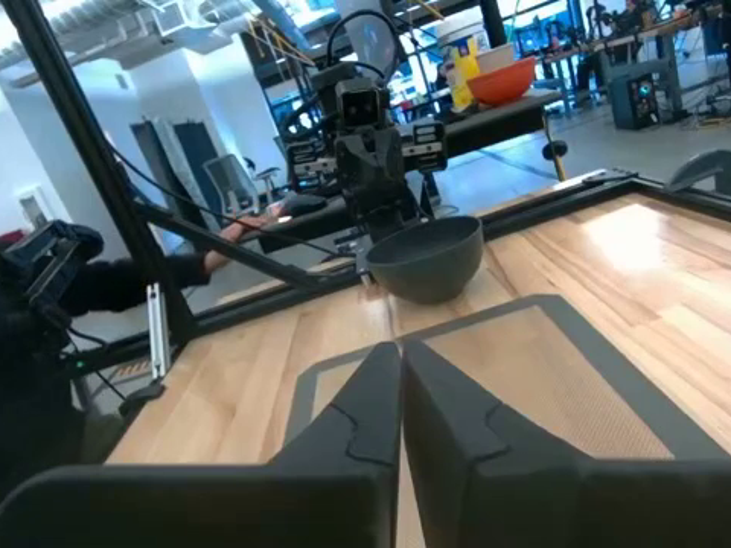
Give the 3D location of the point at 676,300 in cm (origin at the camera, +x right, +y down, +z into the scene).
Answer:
(27.6, 2.4, 44.1)

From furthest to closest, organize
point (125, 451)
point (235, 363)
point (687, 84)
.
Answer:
point (687, 84), point (235, 363), point (125, 451)

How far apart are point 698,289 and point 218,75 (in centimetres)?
534.7

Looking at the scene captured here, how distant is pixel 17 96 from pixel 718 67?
6.51 meters

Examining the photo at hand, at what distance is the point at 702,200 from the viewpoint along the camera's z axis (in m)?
0.59

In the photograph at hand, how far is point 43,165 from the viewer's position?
186.70 inches

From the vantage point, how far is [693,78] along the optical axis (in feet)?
15.10

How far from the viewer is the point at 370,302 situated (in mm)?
681

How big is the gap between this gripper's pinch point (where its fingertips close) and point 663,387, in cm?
31.8

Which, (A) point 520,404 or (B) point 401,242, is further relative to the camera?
(B) point 401,242

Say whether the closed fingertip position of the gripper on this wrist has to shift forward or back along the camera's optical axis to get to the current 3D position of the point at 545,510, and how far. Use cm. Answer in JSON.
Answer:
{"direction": "back", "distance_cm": 6.6}

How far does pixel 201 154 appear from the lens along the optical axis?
16.836 feet

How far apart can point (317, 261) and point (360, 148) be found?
45.6cm

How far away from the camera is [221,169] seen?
504.5cm

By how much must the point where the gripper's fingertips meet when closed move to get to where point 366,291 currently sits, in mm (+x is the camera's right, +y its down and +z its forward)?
(-8, 6, 617)

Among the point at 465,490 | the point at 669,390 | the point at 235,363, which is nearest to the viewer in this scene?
the point at 465,490

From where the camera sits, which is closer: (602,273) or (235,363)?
(602,273)

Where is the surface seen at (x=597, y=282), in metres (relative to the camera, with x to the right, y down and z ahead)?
(0.242, 0.009, 0.519)

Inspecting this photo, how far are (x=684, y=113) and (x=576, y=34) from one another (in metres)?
1.22

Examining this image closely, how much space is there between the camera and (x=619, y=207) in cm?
69.3

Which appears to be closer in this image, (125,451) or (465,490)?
(465,490)

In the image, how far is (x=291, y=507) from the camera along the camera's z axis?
3.5 centimetres

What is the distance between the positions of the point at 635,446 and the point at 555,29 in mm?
5258

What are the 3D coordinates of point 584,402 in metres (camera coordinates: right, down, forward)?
(0.158, 0.093, 0.360)

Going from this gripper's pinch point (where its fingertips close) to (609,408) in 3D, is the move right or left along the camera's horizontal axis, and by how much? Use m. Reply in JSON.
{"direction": "right", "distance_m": 0.163}

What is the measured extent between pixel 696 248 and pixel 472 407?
1.811ft

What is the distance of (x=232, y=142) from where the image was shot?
5.24 metres
